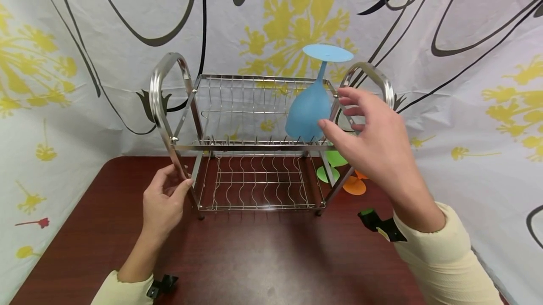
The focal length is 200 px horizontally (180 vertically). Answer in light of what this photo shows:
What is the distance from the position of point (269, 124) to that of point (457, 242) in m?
0.456

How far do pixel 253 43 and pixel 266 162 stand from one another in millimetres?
358

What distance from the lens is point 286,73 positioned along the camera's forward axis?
18.33 inches

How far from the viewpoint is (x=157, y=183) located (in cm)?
33.5

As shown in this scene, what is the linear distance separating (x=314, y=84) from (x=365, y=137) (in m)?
0.165

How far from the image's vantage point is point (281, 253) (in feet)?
1.560

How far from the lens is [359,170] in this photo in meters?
0.228

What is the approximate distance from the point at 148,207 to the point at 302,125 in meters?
0.298

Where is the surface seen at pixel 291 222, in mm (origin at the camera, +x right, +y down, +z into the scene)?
(64, 208, 533)

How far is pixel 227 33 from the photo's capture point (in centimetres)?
39.0

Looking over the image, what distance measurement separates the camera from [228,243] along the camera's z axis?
1.573 feet

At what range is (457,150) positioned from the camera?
552 millimetres

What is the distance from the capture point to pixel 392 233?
10.03 inches

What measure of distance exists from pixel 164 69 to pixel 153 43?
16.0 cm

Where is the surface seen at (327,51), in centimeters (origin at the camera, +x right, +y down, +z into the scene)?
(9.1, -16.8, 30.5)

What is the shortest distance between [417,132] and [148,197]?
2.416 ft

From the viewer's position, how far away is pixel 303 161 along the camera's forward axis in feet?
2.223

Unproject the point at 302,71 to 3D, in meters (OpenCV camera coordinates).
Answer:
(0.082, -0.204, 0.462)
